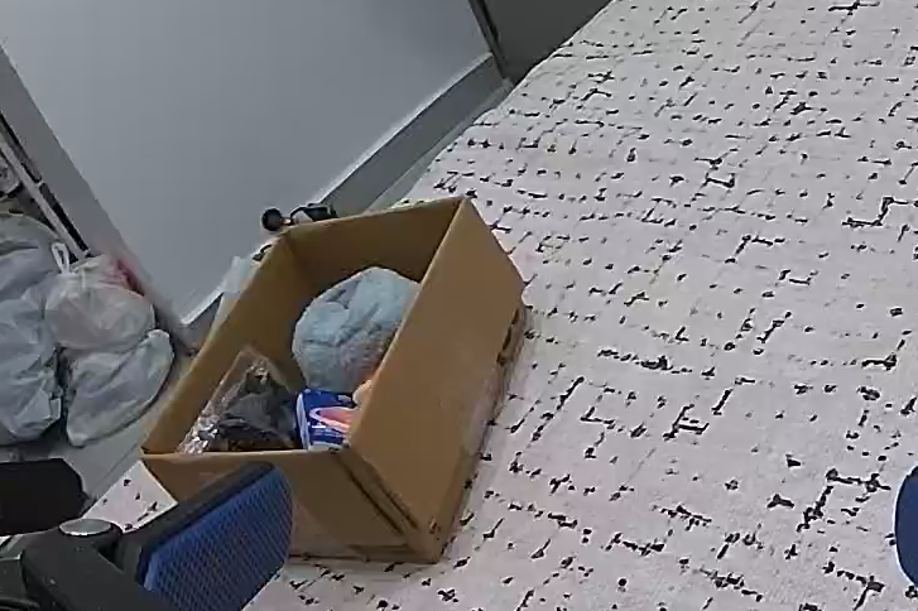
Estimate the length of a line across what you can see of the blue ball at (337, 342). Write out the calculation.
Physical size ≈ 8.9 cm
Opposite edges: (306, 392), (385, 268)
Size in the image = √((385 - 306)² + (392 - 268)²) = 147 px
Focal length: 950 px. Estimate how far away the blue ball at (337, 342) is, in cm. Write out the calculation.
Distance from the camera = focal length × physical size / size in the image = 950 × 8.9 / 147 = 57.5 cm
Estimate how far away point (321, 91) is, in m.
1.723
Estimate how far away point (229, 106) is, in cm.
158.2
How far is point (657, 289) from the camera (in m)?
0.554
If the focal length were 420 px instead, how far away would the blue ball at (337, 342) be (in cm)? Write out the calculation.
Distance from the camera = focal length × physical size / size in the image = 420 × 8.9 / 147 = 25.4 cm
